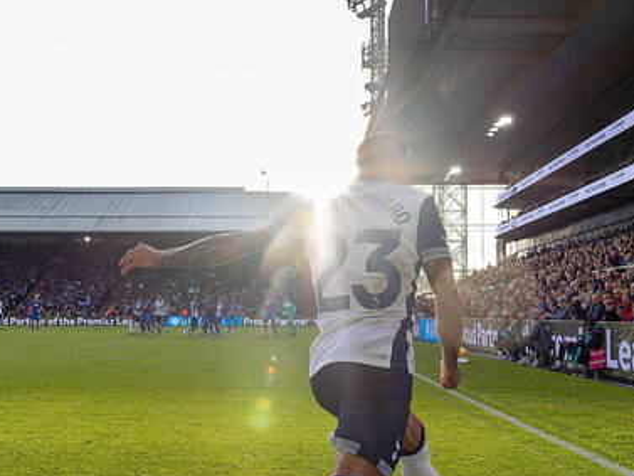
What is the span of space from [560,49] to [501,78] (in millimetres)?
3732

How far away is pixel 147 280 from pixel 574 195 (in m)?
34.2

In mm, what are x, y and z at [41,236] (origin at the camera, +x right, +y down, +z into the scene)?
(-22856, -94, 54399)

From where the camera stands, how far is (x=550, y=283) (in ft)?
95.2

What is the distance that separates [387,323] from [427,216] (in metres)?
0.51

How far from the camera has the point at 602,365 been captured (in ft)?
42.9

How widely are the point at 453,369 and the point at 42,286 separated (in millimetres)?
54579

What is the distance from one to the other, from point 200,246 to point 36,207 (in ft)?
184

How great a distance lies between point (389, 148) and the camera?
121 inches

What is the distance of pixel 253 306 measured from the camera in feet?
171

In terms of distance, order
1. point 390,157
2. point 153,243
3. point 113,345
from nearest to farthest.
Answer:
point 390,157 → point 113,345 → point 153,243

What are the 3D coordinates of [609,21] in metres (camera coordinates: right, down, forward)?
(10.17, -7.49, 24.33)

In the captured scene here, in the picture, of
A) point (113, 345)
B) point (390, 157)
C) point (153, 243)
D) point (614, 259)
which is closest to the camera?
point (390, 157)

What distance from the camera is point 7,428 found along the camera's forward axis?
719 centimetres

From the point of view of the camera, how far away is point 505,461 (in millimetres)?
5810

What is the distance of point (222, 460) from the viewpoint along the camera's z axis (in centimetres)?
576

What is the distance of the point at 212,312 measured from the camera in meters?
32.4

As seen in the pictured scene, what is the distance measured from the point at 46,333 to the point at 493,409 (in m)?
28.6

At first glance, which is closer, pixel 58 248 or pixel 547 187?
pixel 547 187

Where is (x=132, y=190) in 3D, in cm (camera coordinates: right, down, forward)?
(-1726, -430, 6185)

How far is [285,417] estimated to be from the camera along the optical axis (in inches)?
320
